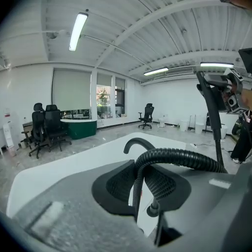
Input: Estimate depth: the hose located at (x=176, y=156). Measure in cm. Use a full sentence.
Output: The range from the camera to the hose located at (x=176, y=156) is 7 cm.
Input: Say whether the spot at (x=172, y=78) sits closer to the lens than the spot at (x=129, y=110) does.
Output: yes
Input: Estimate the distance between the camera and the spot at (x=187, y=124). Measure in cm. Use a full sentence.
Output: The depth of the spot at (x=187, y=124) is 265 cm.
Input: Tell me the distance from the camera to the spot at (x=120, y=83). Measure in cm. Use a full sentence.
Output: Relative to the camera, the spot at (x=120, y=83) sits at a depth of 375 cm.
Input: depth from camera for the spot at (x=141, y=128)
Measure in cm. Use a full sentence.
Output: The spot at (x=141, y=128) sits 352 cm from the camera.
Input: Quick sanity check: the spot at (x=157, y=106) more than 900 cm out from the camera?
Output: no
